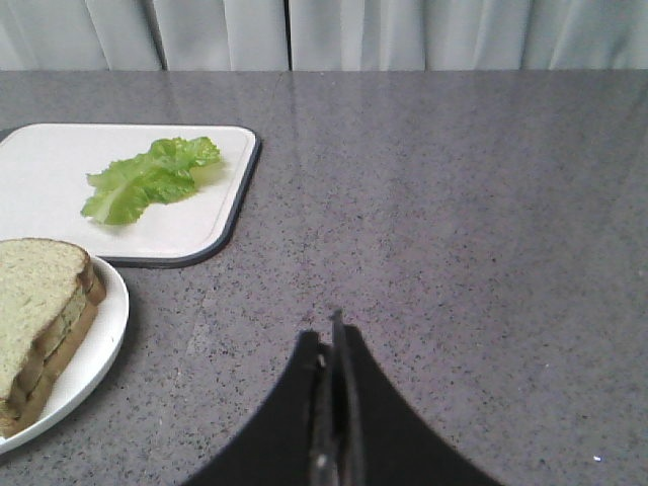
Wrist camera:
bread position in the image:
column 35, row 298
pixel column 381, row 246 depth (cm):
44.0
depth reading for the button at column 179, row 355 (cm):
no button in view
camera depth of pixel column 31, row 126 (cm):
62.2
